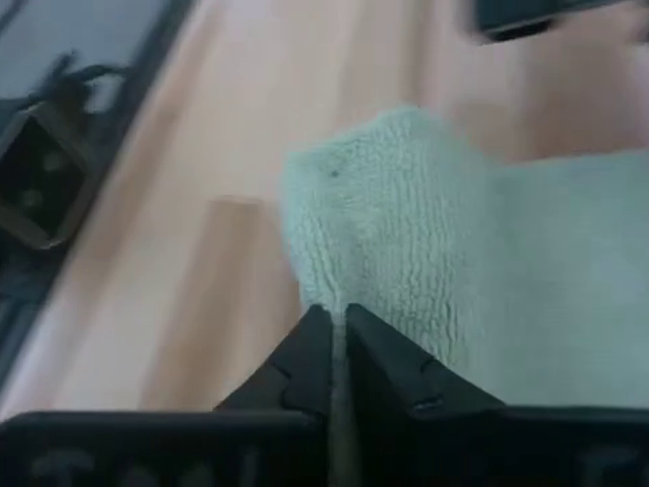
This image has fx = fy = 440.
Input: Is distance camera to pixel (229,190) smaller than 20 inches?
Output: Yep.
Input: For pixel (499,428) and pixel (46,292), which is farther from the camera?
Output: Pixel (46,292).
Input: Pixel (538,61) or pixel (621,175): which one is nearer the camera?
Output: Pixel (621,175).
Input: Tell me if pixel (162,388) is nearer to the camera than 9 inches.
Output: Yep.
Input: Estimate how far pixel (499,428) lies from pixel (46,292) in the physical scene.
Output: 7.2 inches.
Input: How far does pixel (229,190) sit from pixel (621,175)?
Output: 6.0 inches.
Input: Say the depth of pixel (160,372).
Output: 6.1 inches.
